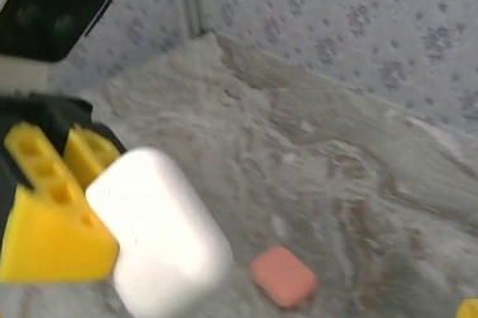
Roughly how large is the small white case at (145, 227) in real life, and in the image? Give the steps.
Actual size ≈ 5.7 cm
Endpoints: (107, 170), (197, 304)
Apparent size = √((197 − 107)² + (304 − 170)²) = 161 px
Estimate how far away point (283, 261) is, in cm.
46.6
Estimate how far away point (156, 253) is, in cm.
16.3
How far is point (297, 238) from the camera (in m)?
0.51
